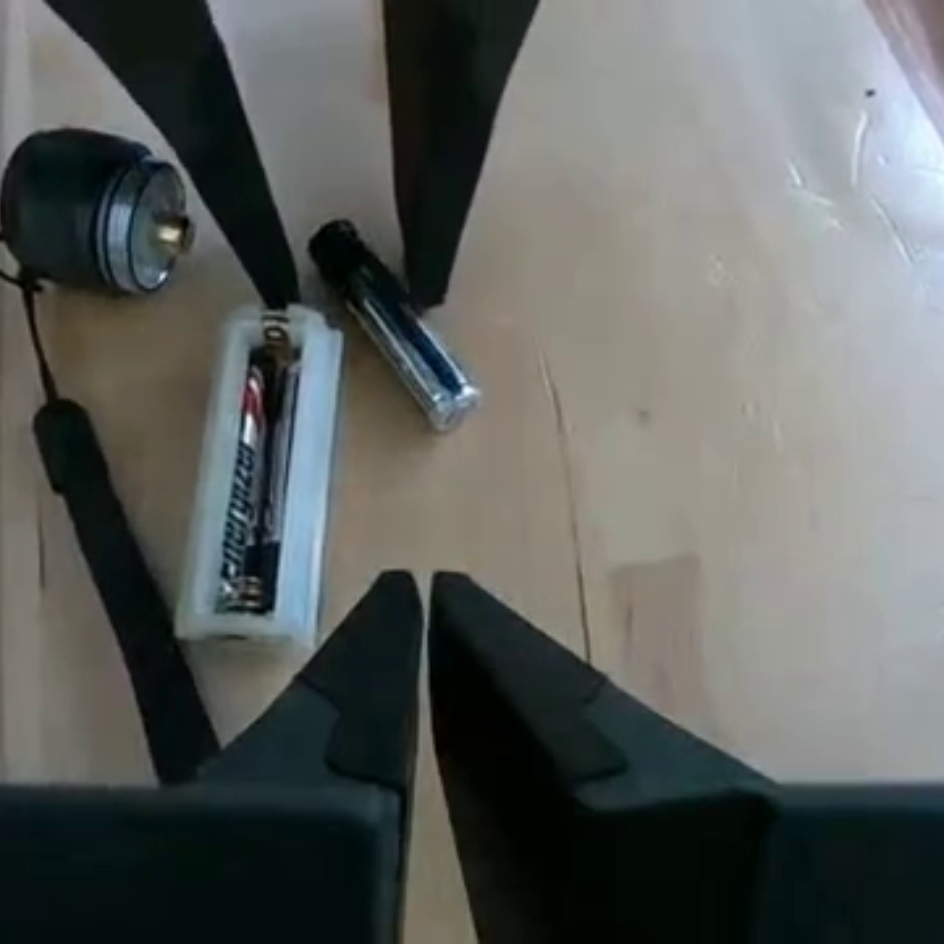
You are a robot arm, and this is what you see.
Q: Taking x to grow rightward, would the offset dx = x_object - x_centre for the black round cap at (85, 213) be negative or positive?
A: negative
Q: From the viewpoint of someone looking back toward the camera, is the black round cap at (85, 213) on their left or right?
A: right
